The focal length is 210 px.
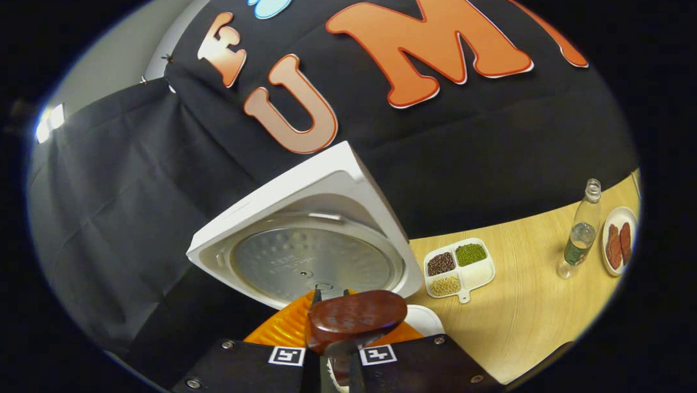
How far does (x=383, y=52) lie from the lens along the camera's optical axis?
0.33m

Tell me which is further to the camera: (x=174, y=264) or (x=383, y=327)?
(x=174, y=264)

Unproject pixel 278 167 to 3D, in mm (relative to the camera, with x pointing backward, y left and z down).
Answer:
(-659, 233, -110)

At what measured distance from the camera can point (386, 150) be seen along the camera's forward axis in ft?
1.67

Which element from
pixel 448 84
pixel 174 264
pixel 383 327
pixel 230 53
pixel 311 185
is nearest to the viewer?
pixel 383 327

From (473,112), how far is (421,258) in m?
0.43

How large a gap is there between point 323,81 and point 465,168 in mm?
416

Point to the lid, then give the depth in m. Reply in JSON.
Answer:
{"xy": [308, 245], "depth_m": 0.170}

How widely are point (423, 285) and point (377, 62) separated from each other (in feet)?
1.91

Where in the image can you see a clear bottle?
[579,236]

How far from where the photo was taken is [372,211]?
0.14 meters

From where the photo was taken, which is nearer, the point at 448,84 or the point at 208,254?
the point at 208,254

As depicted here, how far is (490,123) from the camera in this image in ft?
1.13

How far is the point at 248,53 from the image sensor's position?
16.15 inches

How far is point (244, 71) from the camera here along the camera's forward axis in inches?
17.84

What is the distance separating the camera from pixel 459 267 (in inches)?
16.12

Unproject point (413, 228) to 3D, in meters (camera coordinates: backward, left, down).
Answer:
(-0.649, -0.214, 0.117)

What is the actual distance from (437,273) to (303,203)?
43.3 centimetres

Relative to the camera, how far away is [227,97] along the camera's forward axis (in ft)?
1.72

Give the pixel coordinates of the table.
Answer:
[528, 310]
